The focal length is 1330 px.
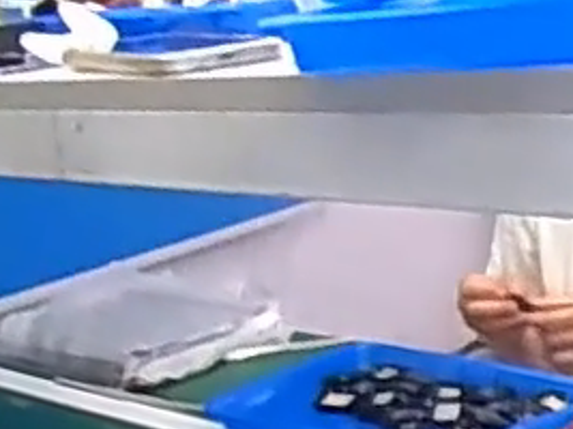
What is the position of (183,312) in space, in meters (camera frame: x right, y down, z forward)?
(-0.134, 0.126, 1.745)

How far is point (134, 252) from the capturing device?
2.006m

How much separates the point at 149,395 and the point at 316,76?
3.149ft

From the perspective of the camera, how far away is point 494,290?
1320 mm

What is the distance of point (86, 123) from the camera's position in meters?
0.677

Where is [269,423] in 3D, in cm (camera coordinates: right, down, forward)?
(-1.6, 19.4, 125.5)

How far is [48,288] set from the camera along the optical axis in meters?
1.780

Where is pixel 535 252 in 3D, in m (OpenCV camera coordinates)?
(0.273, 0.041, 1.459)

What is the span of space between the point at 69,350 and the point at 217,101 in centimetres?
101.3

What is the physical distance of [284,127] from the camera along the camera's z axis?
57.3 cm

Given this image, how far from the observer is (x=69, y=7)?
31.20 inches

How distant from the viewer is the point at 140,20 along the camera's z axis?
0.807 metres

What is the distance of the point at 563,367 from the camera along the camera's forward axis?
128.2 cm

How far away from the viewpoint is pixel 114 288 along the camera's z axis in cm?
178.5
